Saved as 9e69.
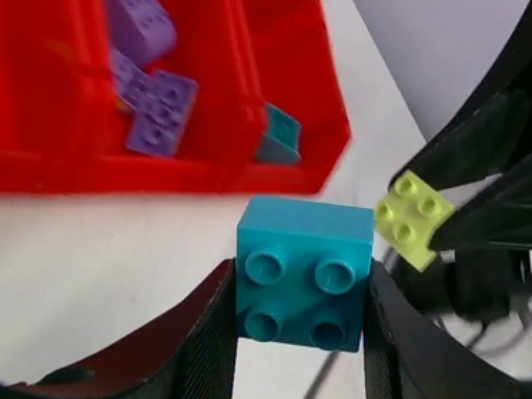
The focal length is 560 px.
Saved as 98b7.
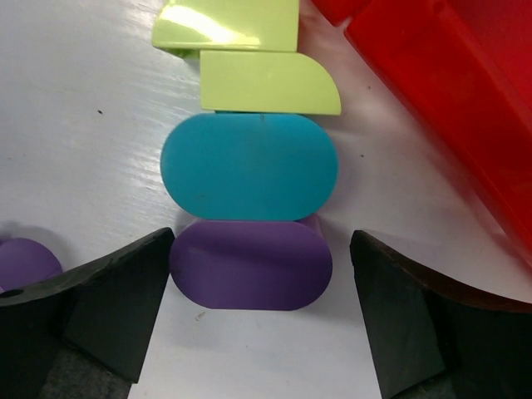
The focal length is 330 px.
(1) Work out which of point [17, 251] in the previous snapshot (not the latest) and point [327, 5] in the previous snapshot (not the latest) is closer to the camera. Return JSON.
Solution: {"estimate": "point [17, 251] in the previous snapshot (not the latest)"}
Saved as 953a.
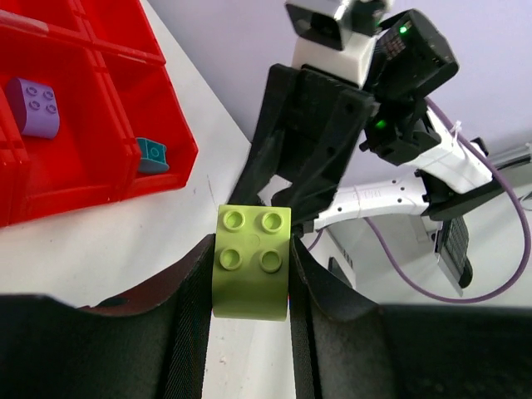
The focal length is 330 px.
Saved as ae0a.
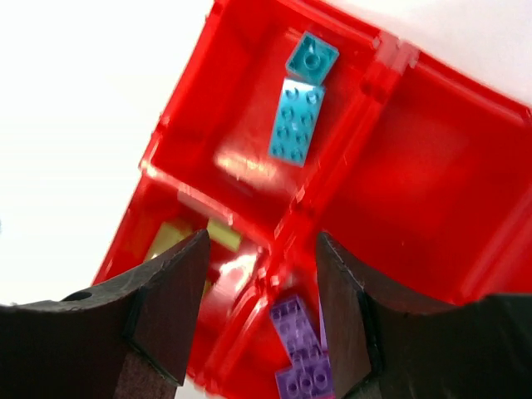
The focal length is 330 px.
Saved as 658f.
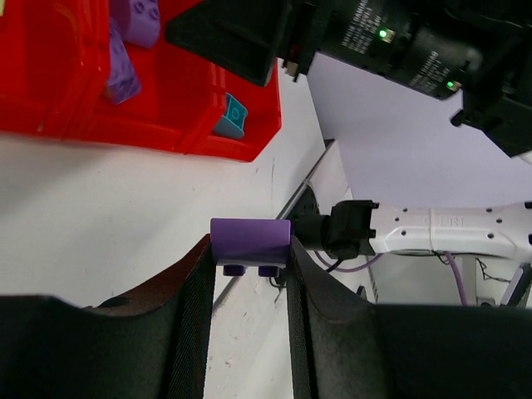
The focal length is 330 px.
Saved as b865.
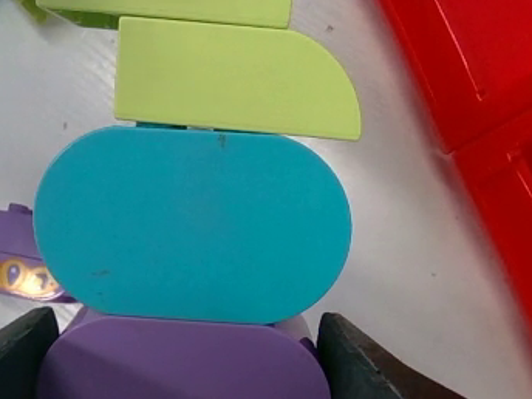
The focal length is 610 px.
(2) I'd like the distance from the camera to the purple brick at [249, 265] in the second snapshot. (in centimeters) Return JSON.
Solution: {"estimate_cm": 12.5}
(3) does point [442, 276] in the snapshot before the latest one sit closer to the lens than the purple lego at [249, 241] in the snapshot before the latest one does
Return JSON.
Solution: {"estimate": false}
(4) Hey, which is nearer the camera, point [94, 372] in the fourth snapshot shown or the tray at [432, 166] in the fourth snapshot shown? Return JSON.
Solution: {"estimate": "point [94, 372] in the fourth snapshot shown"}
